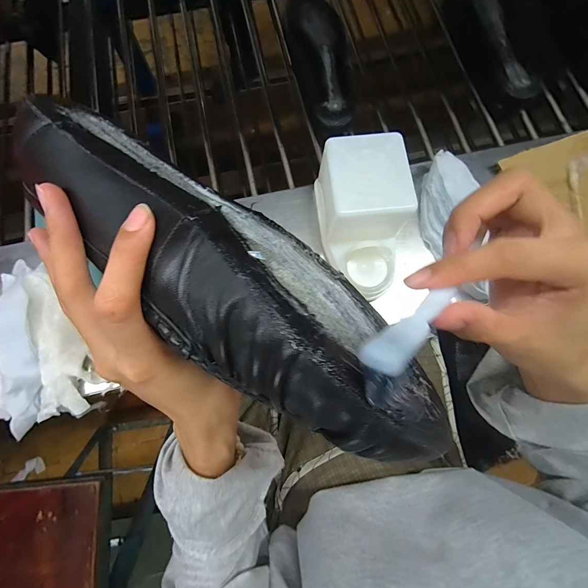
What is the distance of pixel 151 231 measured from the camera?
5.11 inches

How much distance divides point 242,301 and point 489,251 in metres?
0.117

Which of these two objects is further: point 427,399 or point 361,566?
point 361,566

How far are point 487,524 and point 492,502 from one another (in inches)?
0.90

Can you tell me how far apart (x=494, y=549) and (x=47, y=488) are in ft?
2.308

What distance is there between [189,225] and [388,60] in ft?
3.293

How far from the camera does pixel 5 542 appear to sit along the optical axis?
53.4cm

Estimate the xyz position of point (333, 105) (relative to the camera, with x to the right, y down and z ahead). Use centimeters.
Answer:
(6.3, -31.3, 48.1)

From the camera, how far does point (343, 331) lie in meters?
0.130

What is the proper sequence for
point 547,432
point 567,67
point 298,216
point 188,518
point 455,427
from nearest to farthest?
1. point 188,518
2. point 547,432
3. point 298,216
4. point 455,427
5. point 567,67

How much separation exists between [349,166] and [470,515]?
0.354m

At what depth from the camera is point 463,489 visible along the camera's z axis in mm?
277

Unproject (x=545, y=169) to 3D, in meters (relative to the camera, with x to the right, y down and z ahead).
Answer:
(0.392, -0.197, 0.477)

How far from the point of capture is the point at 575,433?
0.242m

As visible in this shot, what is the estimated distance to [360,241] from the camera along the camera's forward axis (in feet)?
1.314

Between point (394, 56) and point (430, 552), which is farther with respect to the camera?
point (394, 56)

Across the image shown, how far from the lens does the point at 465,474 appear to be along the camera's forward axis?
11.60 inches

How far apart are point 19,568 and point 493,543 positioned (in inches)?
30.13

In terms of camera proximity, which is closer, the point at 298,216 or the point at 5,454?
the point at 298,216

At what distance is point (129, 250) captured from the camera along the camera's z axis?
123 millimetres

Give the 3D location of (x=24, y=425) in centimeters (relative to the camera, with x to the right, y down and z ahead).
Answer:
(-34.5, 16.7, 37.0)

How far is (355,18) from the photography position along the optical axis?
86.5cm

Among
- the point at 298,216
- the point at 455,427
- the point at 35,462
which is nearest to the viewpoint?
the point at 298,216
